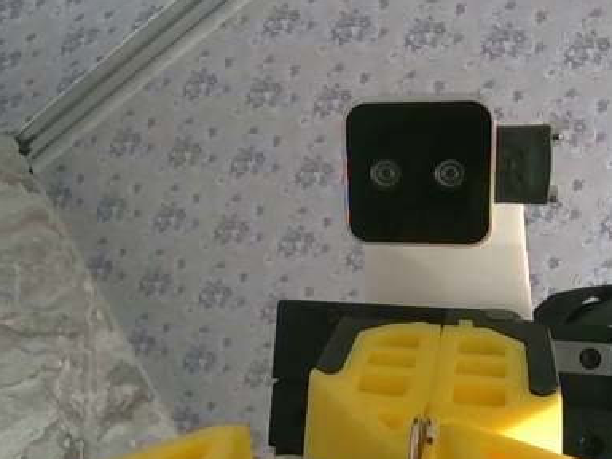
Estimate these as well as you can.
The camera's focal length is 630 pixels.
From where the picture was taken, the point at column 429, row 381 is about 4.9 inches away.
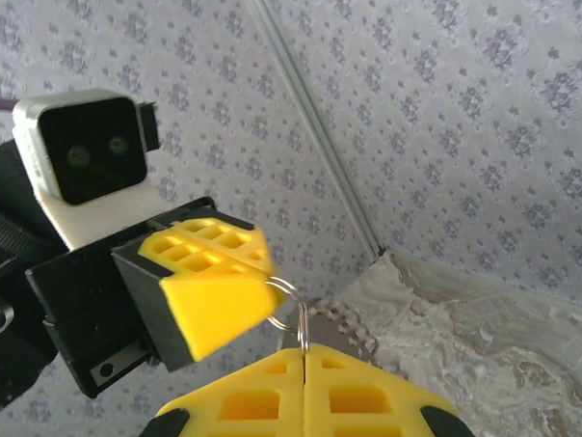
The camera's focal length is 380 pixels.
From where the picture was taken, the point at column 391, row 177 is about 31.2 inches away.
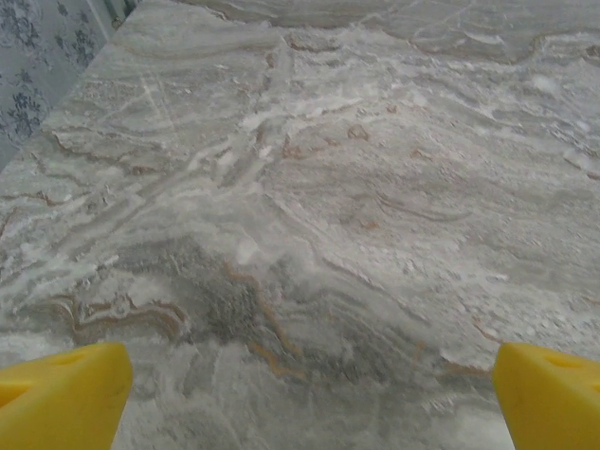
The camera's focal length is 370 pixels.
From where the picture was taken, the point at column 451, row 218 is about 7.8 inches away.
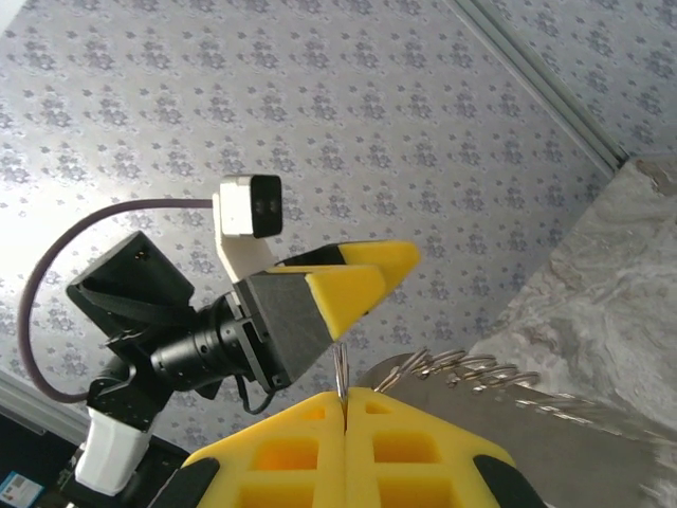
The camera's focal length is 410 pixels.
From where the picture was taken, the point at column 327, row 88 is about 28.2 inches away.
